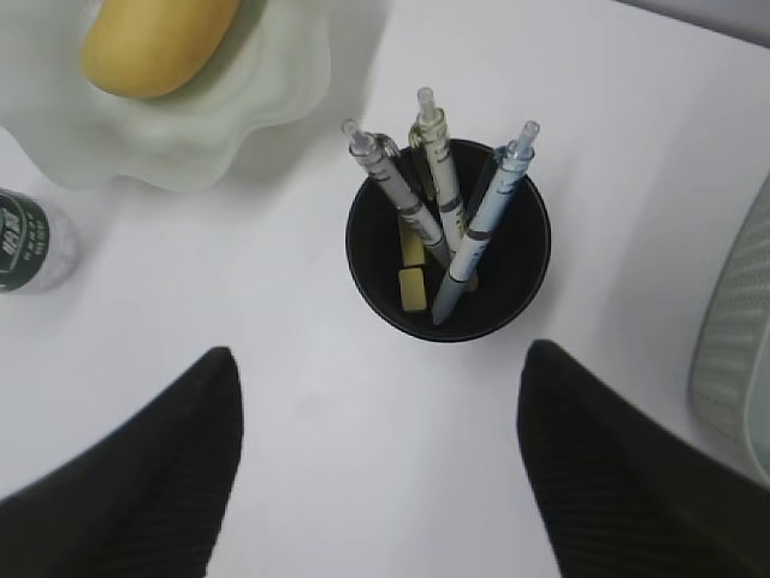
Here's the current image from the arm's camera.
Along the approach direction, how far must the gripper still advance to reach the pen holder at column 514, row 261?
153 millimeters.

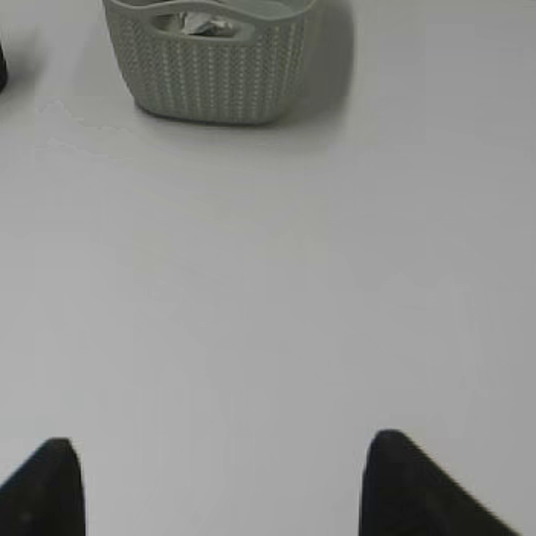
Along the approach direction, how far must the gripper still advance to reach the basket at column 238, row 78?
422 millimeters.

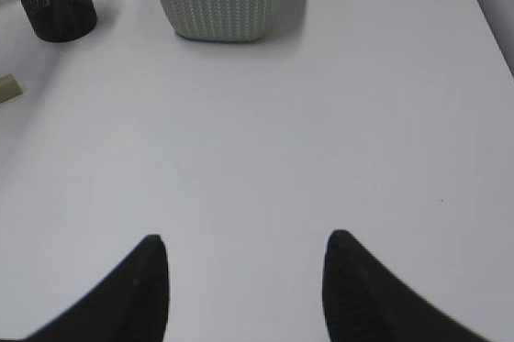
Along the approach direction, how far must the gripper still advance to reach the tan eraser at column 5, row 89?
373 millimeters.

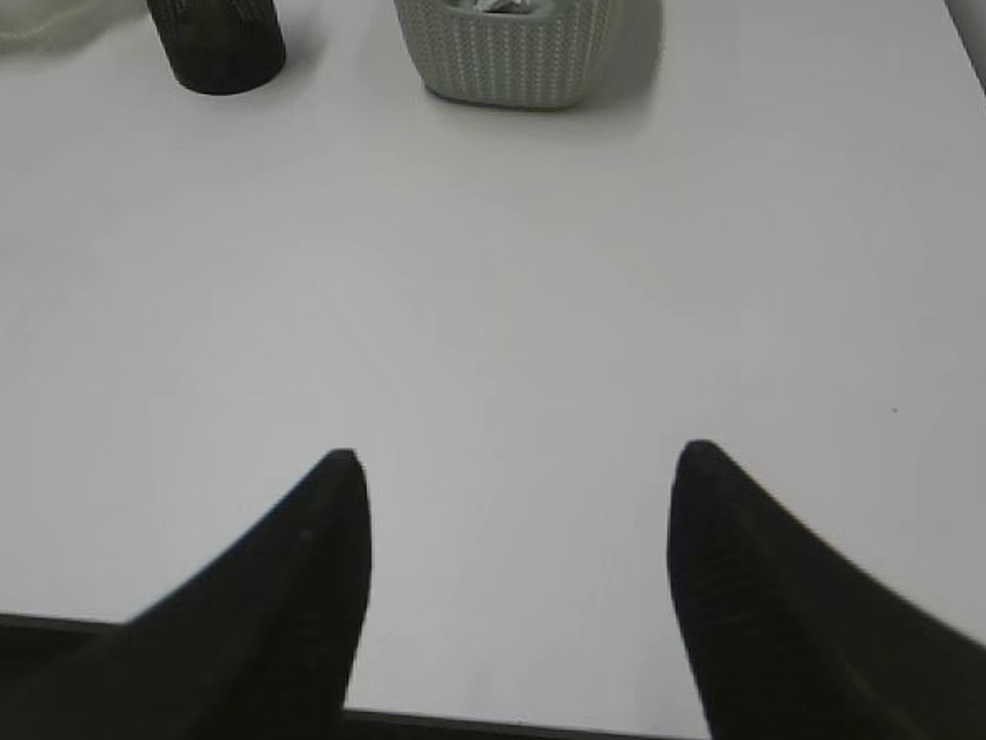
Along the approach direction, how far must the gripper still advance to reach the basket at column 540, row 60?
421 millimeters.

